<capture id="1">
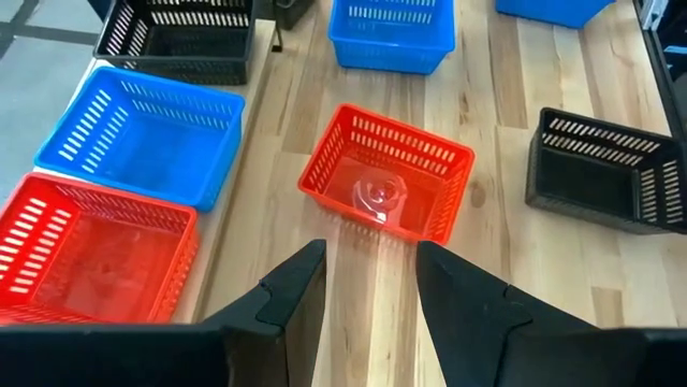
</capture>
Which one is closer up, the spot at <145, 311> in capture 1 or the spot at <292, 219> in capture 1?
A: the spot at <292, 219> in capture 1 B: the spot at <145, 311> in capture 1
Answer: B
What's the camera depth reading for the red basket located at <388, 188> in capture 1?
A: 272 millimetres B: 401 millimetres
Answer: B
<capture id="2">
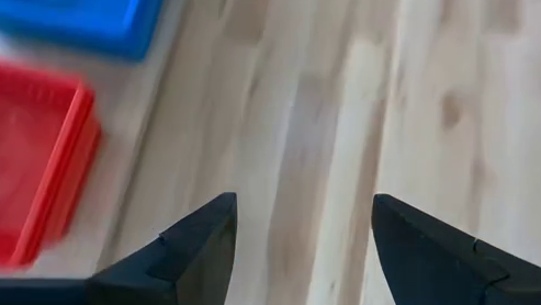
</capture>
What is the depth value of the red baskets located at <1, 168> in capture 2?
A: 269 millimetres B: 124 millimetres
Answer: A
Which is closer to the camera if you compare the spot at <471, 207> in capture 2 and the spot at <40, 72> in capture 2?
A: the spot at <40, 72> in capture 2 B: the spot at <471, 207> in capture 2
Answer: A
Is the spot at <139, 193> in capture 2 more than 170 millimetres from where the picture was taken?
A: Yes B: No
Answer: A
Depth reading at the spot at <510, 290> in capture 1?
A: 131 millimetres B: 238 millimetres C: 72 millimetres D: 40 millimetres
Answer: C
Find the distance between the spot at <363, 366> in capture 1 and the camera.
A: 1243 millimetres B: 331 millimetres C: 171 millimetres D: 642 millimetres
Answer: B
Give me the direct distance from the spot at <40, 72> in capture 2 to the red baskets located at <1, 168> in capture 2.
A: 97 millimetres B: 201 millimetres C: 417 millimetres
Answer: A
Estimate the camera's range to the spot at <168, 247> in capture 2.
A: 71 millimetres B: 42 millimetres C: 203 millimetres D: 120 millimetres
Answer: A
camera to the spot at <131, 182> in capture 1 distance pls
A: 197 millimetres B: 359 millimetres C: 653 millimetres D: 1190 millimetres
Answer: B
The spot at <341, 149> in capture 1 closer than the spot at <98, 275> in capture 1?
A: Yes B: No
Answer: B
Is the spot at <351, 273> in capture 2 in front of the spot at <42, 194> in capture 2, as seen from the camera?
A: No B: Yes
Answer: A
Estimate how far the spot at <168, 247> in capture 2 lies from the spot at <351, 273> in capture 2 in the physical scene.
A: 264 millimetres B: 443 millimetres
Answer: A
